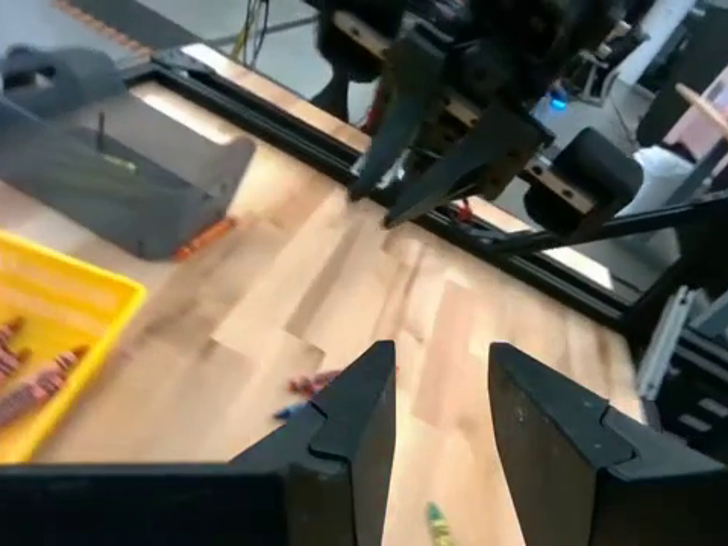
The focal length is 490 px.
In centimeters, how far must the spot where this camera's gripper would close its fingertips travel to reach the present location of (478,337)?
44.0

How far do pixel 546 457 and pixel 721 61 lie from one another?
16.563ft

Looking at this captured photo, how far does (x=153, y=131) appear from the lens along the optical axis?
51.4 cm

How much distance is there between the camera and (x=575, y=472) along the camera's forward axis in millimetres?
63

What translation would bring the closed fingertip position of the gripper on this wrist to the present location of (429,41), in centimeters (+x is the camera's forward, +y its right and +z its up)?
(12.5, 1.3, 13.1)

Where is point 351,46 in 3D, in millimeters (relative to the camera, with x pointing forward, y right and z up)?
(270, -7, 124)

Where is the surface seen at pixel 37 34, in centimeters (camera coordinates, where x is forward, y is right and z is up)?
(222.9, -141.2, 103.6)

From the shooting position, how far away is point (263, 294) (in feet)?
1.49

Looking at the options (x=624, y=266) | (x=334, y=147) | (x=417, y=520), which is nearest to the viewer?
(x=417, y=520)

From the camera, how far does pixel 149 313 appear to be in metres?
0.39

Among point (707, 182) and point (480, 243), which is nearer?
point (480, 243)

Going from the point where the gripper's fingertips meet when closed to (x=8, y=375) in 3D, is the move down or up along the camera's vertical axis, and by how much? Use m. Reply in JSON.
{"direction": "down", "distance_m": 0.042}

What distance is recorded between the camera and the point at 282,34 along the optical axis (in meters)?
3.43

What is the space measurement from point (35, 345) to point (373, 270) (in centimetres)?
31.2

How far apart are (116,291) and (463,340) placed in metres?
0.33

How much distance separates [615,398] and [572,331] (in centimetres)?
10.0

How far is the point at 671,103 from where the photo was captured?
4.07 meters

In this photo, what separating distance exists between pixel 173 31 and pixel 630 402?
3.03m

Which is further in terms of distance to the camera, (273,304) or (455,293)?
(455,293)

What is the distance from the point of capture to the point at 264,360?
40.2 centimetres

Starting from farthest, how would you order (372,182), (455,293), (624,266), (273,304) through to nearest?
(624,266), (455,293), (273,304), (372,182)

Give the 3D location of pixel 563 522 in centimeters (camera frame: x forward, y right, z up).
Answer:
(6.7, 2.8, -3.6)

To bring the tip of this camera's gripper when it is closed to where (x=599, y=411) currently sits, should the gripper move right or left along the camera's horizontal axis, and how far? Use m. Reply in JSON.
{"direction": "right", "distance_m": 0.017}

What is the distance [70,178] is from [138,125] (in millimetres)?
137

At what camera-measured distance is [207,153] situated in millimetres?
507

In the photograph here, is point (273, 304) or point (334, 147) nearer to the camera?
point (273, 304)

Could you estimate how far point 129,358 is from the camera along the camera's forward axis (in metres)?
0.36
